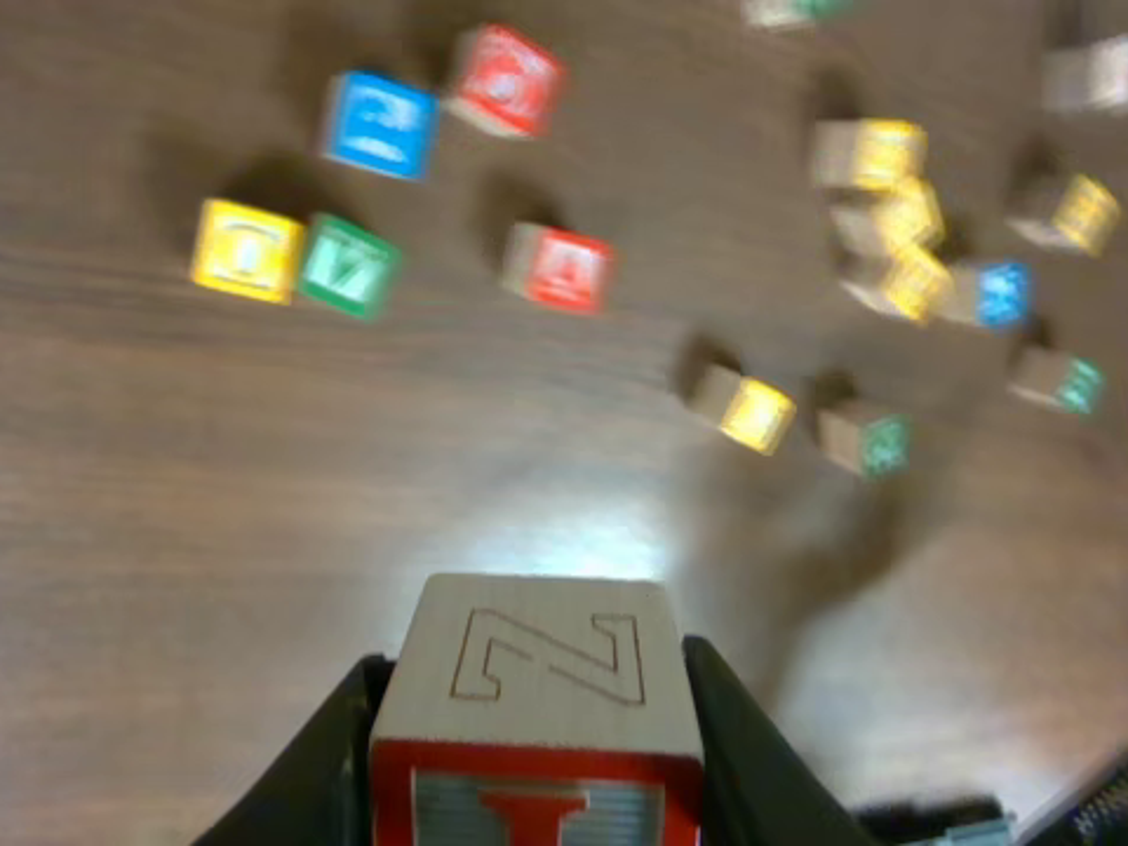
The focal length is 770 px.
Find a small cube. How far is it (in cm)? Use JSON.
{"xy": [250, 238], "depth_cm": 26.9}
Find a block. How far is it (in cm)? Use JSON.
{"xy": [532, 739], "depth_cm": 6.9}
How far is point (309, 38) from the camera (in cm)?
28.2
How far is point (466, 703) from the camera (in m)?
0.073
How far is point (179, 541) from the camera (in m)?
0.325
